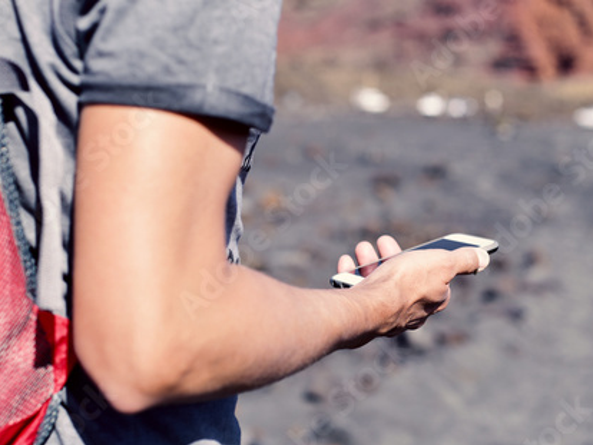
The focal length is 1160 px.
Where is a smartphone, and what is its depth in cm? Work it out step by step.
Location: (428, 245)
Edge pixels: (330, 281), (497, 242)
Size in pixels = sqrt((497 - 330)^2 + (281 - 242)^2) = 171 px
Actual size ≈ 13.0 cm
Depth = focal length * actual size / size in pixels = 1160 * 13.0 / 171 = 88.2 cm
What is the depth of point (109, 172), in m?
0.61
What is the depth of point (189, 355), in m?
0.62
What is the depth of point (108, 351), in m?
0.62
